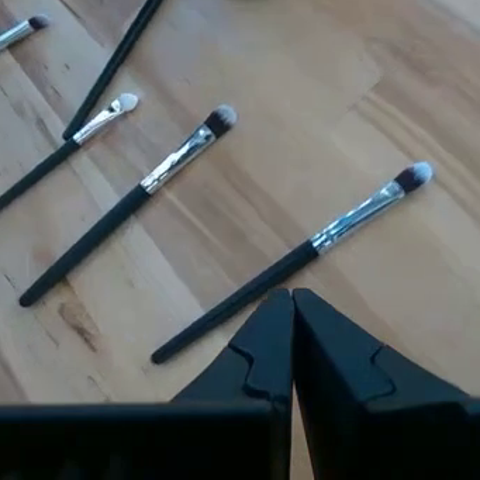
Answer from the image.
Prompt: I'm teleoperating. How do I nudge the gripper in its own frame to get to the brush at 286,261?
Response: Right: 0.002 m / down: 0.022 m / forward: 0.072 m.

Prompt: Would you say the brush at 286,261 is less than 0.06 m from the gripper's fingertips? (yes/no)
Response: No.

